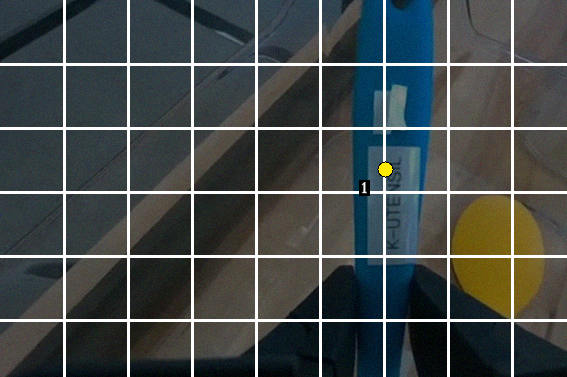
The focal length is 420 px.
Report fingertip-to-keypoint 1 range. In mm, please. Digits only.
39
